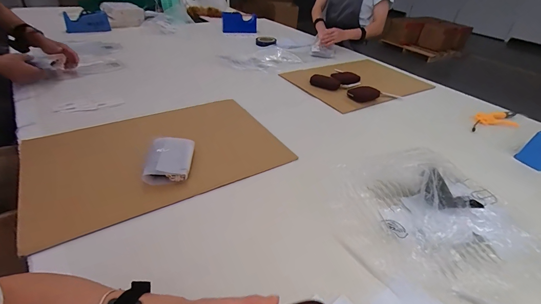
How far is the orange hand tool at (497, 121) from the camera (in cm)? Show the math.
Edges: (471, 130), (518, 124)
True span parallel to the image plane ≈ 16.1 cm
Span in the image = √((518 − 471)² + (130 − 124)²) = 47 px
Focal length ≈ 290 px
Depth = focal length × true span ÷ span in the image = 290 × 16.1 ÷ 47 = 99.3 cm
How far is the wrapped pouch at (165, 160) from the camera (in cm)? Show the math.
Edges: (145, 160), (192, 160)
True span parallel to the image plane ≈ 11.0 cm
Span in the image = 192 − 145 = 47 px
Depth = focal length × true span ÷ span in the image = 290 × 11.0 ÷ 47 = 67.9 cm
